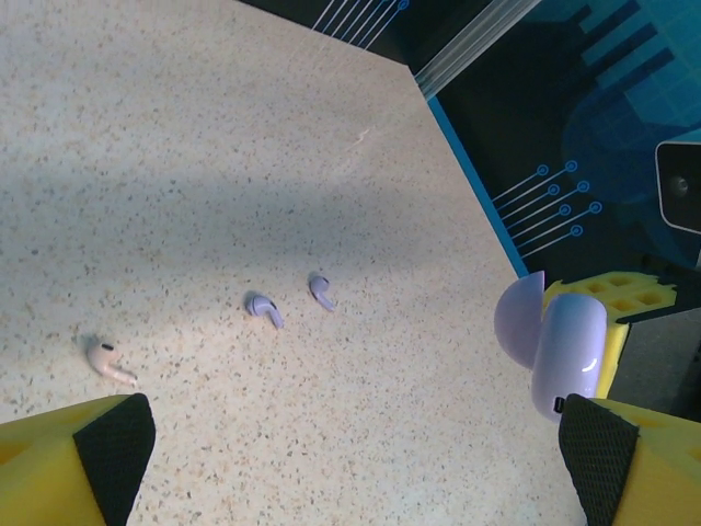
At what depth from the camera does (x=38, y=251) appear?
24.8cm

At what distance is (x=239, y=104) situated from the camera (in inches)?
16.48

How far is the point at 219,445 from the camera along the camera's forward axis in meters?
0.266

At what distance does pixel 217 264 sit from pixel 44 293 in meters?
0.112

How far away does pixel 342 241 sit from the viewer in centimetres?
42.8

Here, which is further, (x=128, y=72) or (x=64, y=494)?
(x=128, y=72)

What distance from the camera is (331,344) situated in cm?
36.0

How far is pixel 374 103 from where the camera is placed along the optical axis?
60.3cm

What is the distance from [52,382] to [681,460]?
0.266 meters

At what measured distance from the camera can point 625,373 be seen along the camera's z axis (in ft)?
0.553

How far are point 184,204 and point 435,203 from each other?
362mm

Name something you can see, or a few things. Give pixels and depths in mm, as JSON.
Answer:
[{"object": "table", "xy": [219, 133], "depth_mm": 385}]

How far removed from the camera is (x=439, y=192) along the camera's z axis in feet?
2.013

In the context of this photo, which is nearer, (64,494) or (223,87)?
(64,494)

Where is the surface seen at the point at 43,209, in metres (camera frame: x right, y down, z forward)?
(-0.189, -0.032, 0.260)

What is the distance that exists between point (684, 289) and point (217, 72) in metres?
0.414

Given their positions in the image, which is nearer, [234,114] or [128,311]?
[128,311]

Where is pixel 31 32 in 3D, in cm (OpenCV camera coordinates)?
(-23.2, -16.7, 30.7)
